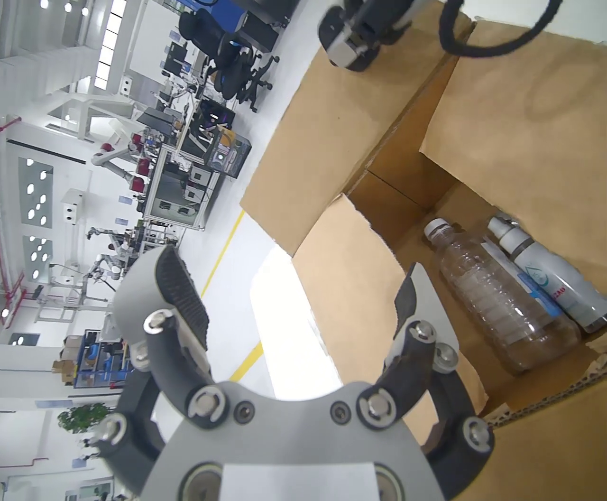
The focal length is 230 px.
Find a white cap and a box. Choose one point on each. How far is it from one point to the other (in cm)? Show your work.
White cap: at (435, 223), depth ≈ 28.5 cm
Box: at (513, 129), depth ≈ 15.8 cm
Offset in the image plane ≈ 5.8 cm
Depth offset = 28.5 − 15.8 = 12.7 cm
Straight-line distance = √(offset in the image plane² + depth offset²) = √(5.8² + 12.7²) = 14.0 cm
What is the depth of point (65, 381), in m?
4.32
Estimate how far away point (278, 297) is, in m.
0.61
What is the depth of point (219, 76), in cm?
285.2
